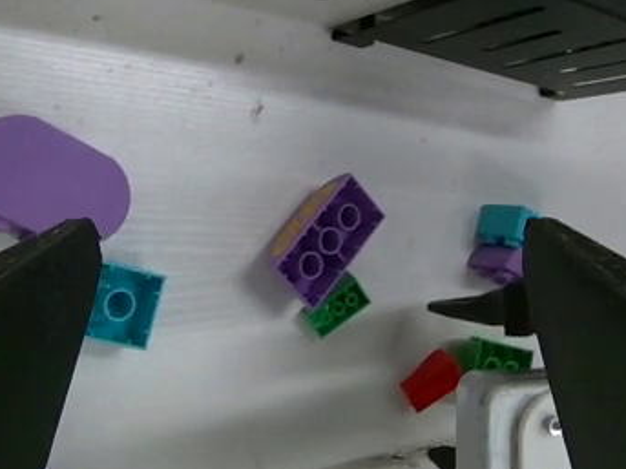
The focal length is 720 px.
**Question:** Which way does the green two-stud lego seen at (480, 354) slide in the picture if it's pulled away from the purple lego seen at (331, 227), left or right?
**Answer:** right

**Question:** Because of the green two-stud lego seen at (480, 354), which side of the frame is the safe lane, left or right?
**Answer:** left

